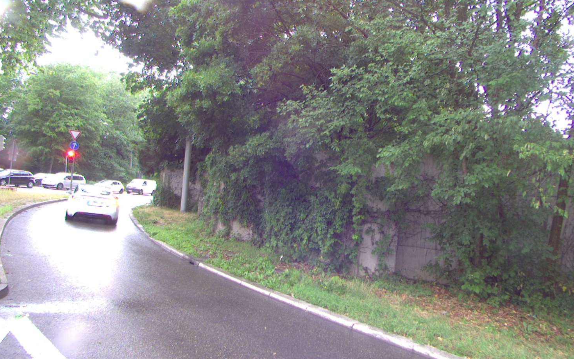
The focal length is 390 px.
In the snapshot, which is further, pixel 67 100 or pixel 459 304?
pixel 67 100

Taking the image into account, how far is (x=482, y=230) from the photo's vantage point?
662cm

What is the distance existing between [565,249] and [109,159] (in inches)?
2609

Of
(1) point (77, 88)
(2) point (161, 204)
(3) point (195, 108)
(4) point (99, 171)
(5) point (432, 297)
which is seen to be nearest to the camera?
(5) point (432, 297)

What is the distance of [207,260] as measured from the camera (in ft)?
33.1

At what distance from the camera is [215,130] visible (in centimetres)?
1074

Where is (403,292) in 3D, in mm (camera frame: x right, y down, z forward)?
(2412, 2263, 7838)

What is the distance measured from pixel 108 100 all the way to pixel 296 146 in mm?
68188

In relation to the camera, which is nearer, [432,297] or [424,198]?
[432,297]

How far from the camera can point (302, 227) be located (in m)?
10.00

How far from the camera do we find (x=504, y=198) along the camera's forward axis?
735 cm

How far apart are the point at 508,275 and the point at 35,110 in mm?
63932

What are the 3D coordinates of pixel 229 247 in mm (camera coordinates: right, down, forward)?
(-1720, 1982, 11495)

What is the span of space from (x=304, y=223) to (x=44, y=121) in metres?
59.5

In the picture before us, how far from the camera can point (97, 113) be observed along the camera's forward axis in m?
61.5

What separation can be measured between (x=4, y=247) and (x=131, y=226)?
828 cm

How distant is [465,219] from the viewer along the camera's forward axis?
7907 mm

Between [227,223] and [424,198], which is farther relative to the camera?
[227,223]

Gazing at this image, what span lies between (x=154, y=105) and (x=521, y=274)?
21.0 meters

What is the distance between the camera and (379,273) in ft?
30.5

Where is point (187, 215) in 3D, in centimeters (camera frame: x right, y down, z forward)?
(-540, 191, 2091)

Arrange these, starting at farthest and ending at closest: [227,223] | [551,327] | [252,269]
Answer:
[227,223] → [252,269] → [551,327]

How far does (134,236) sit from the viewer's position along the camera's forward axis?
1323 cm
